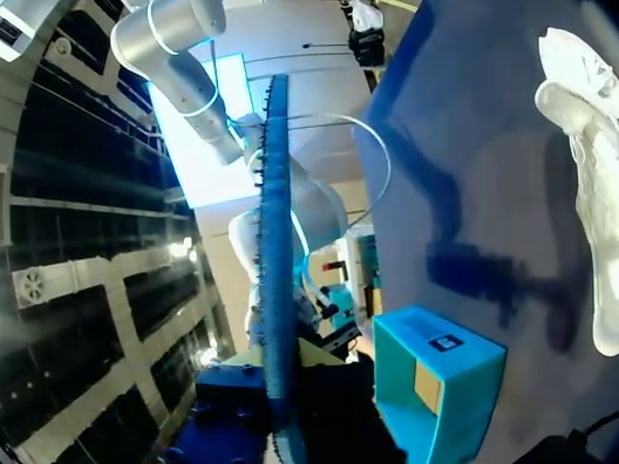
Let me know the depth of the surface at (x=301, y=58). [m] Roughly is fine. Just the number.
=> 2.0
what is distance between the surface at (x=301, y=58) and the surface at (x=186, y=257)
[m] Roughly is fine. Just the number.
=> 5.1
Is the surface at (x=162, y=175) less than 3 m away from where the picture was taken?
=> No.
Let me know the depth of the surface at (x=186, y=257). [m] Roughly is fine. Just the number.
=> 5.5
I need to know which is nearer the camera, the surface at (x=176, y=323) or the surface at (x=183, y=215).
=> surface at (x=176, y=323)
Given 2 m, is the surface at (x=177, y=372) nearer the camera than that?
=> No.
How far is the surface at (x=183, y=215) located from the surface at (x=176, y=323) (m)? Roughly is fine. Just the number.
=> 2.6
